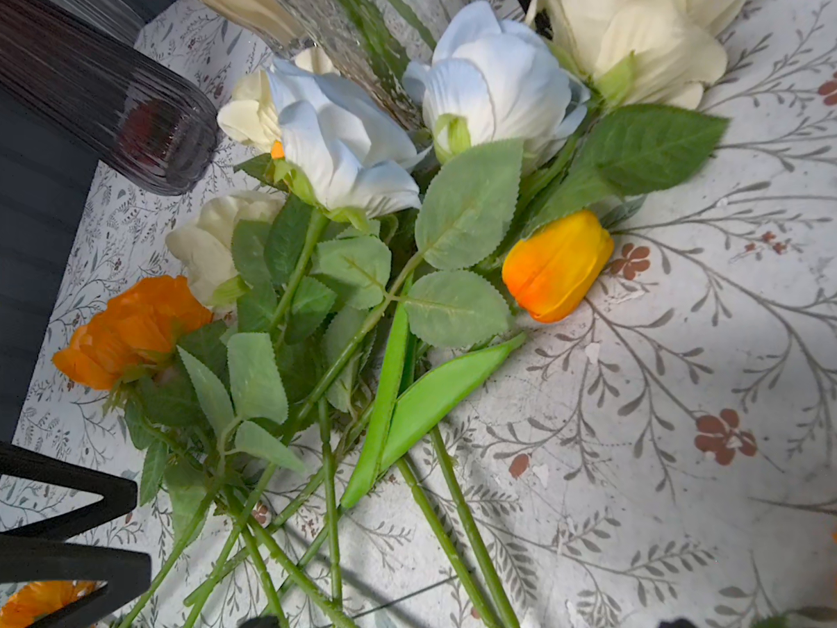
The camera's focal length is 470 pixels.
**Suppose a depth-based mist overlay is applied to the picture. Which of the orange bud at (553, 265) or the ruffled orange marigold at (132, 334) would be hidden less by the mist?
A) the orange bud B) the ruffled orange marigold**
A)

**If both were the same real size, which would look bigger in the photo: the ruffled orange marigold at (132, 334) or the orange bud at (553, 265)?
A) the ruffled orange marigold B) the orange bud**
B)

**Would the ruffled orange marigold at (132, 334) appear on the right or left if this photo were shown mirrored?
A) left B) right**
B)

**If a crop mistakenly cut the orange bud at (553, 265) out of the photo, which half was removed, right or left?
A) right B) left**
A)

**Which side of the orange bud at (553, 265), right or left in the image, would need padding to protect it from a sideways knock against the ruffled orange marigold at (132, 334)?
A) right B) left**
B)

